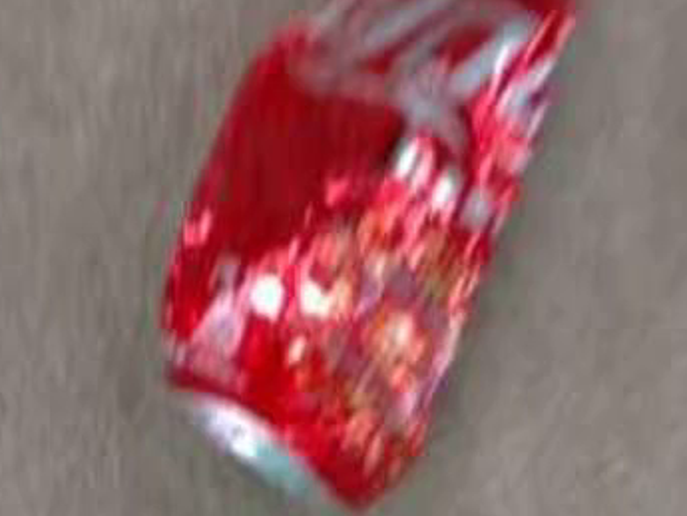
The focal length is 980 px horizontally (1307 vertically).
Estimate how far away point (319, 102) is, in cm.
22.3
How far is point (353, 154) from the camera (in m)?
0.22
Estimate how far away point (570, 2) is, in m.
0.23
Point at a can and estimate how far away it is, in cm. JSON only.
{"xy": [371, 232], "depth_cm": 22.0}
